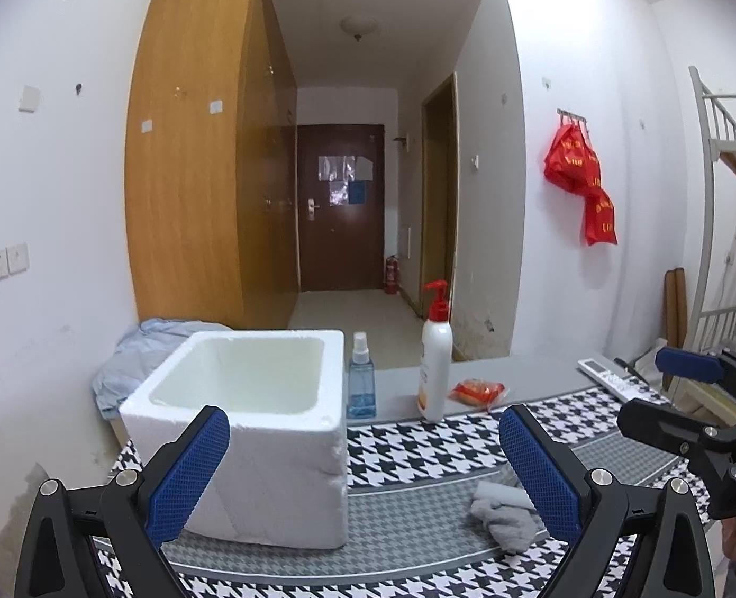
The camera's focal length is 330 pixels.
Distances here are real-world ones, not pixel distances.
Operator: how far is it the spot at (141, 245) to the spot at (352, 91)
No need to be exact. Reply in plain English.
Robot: The estimated distance from the spot at (352, 91) to the spot at (141, 245) is 3.2 metres.
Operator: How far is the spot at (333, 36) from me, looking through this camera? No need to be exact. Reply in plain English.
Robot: The distance between the lens and the spot at (333, 36) is 2.1 metres.
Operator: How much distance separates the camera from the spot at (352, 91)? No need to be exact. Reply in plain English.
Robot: Looking through the camera, the spot at (352, 91) is about 3.4 metres away.
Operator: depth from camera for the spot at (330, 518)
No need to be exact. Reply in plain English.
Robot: The spot at (330, 518) has a depth from the camera of 0.2 metres.
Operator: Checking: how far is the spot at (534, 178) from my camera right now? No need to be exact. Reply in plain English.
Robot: Seen from the camera, the spot at (534, 178) lies at a depth of 1.3 metres.
